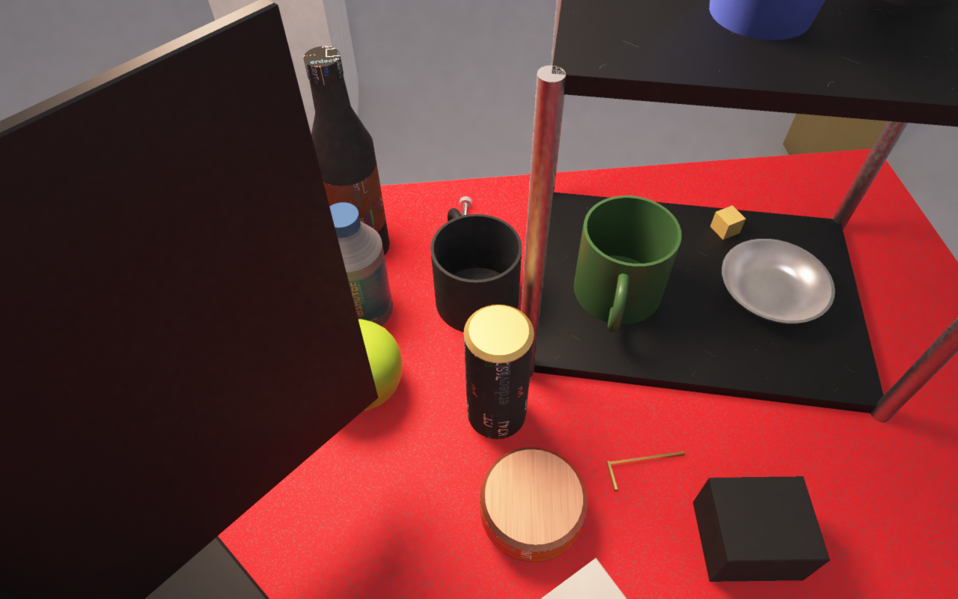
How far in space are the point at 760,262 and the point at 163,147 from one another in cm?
59.5

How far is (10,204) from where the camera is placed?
234mm

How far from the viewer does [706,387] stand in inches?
24.23

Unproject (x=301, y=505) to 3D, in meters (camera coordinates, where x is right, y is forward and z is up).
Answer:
(-0.147, 0.562, -0.172)

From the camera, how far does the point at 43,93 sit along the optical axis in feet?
8.034

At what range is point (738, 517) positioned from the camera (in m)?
0.500

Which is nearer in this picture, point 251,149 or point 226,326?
point 251,149

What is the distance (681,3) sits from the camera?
0.428 metres

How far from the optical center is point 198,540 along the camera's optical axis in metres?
0.442

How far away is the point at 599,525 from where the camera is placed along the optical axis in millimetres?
550

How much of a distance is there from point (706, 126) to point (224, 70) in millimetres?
2275

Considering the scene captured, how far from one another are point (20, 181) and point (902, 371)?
0.697 meters

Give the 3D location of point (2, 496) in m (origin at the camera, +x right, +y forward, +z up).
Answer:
(-0.213, 0.302, -0.088)

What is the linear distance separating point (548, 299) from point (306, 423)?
297 mm

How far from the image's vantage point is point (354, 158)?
61.1 cm

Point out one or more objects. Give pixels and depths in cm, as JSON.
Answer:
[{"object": "bolt", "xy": [465, 204], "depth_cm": 76.2}, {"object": "hex key", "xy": [635, 460], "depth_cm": 58.0}]

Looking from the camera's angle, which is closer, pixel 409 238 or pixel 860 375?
pixel 860 375
